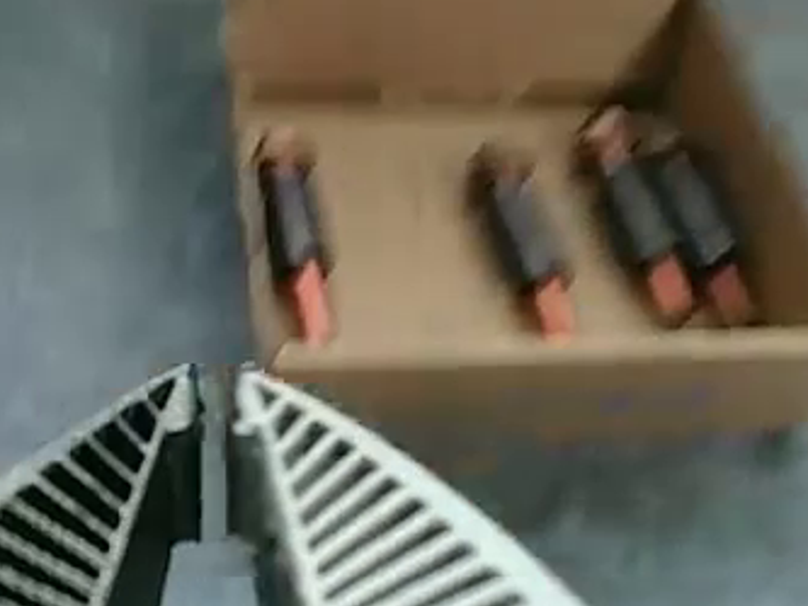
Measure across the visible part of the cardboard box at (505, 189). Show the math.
Actual size ≈ 15.6 cm
Opposite edges: (239, 189), (801, 189)
Size in pixels = 801 - 239 = 562 px
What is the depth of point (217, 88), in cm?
38.2
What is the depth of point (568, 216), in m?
0.351
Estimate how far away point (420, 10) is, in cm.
34.9
